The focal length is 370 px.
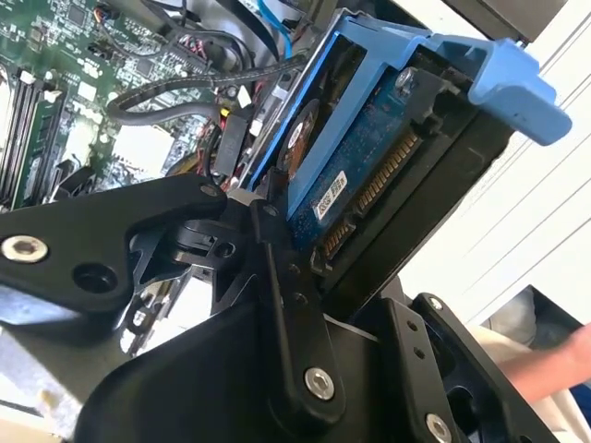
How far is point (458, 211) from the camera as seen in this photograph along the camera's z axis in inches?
15.05

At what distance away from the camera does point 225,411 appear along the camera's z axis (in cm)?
6.3

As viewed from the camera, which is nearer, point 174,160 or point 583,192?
point 174,160

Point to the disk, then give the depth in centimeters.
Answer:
[355, 156], 11.0 centimeters

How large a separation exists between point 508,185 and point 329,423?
0.374m

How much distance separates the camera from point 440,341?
110mm

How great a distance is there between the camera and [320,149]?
0.426 feet

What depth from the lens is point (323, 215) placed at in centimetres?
11.4

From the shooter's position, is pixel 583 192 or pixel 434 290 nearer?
pixel 583 192

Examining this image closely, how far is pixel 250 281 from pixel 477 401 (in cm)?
6.7

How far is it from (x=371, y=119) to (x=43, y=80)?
0.314 metres

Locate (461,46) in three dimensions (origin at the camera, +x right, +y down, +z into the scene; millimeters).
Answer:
(41, -43, 90)

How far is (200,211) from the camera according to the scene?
10.2 centimetres

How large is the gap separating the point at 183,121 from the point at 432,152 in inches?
11.04

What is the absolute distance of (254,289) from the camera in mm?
92

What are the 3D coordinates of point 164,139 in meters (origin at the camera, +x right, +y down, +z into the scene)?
(-0.117, -0.073, 0.331)

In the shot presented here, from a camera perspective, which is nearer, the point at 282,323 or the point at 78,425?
the point at 78,425

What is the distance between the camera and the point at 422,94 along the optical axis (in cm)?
9.1
